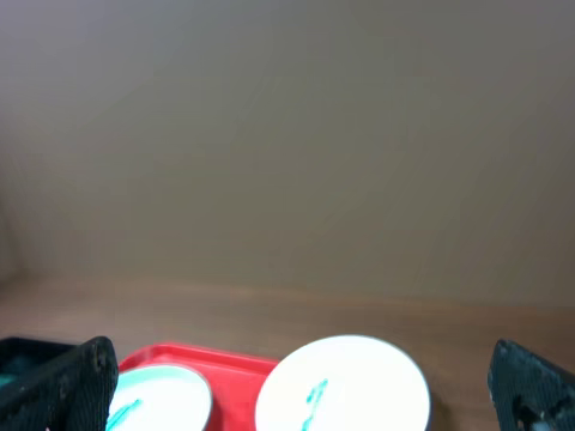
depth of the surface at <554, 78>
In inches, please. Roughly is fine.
Close to 18 inches.

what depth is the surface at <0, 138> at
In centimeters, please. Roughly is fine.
Approximately 84 centimeters.

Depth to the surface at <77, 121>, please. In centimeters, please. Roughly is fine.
Roughly 75 centimeters.

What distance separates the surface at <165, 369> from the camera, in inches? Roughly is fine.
About 20 inches from the camera.

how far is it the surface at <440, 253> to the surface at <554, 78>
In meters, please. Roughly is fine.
Roughly 0.28 meters in a straight line.

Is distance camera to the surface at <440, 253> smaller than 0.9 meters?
Yes

